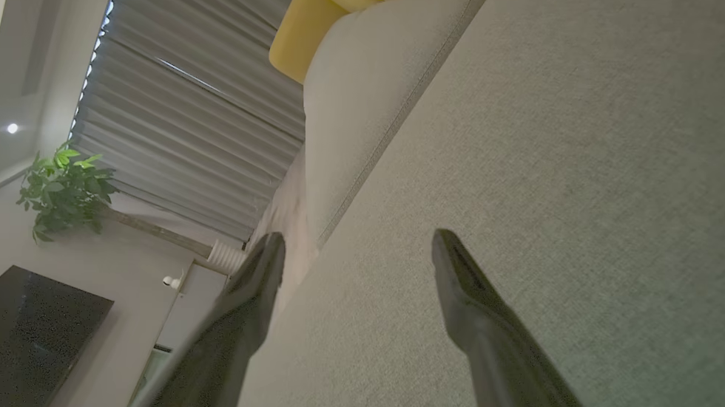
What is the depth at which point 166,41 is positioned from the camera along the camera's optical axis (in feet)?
10.92

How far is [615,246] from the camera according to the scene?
5.94 inches

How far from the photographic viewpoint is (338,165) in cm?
69.1

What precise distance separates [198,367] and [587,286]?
154mm

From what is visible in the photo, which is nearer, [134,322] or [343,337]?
[343,337]

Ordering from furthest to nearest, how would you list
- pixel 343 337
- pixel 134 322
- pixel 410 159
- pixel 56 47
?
pixel 56 47 → pixel 134 322 → pixel 410 159 → pixel 343 337

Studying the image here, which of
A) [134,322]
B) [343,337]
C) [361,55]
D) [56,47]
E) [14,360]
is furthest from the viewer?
[56,47]

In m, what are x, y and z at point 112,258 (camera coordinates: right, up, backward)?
(-2.144, -0.470, -3.033)

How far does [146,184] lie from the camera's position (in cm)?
386.2

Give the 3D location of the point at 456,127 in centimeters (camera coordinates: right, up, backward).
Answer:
(7.6, 6.1, -29.8)

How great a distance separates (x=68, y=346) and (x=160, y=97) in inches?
93.03

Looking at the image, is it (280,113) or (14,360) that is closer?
(14,360)

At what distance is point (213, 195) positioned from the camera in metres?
4.04

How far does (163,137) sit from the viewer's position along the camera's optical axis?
145.15 inches

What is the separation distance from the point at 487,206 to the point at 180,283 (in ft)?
9.99

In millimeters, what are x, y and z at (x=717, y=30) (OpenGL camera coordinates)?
(150, 73, -151)

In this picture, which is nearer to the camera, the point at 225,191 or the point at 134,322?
the point at 134,322

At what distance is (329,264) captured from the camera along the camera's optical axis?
411 millimetres

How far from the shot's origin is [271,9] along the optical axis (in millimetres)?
3338

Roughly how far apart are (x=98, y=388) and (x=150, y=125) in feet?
8.12

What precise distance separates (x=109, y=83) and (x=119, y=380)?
270.9 centimetres

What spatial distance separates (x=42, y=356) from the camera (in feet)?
6.77

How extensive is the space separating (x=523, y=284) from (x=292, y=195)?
296.6 centimetres
